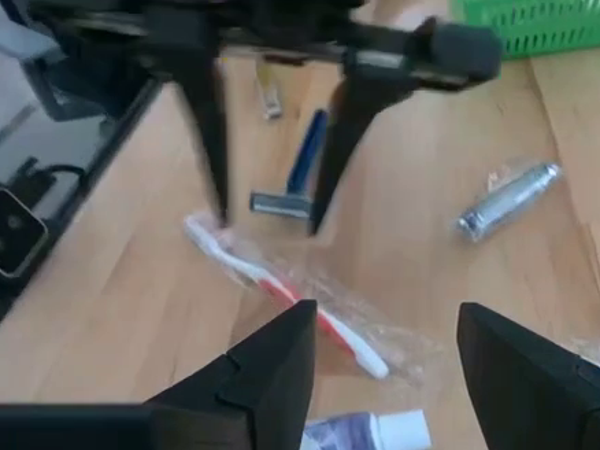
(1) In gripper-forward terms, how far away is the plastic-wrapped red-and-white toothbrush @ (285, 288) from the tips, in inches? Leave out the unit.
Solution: 4.8
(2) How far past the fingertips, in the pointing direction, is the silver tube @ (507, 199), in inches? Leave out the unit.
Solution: 5.8
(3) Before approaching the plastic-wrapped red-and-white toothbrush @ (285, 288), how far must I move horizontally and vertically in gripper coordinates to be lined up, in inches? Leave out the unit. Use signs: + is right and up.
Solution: (-1.9, -2.1)
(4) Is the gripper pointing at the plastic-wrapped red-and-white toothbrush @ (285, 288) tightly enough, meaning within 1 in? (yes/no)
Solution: No
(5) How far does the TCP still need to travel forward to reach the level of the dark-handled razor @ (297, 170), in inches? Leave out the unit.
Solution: 7.9
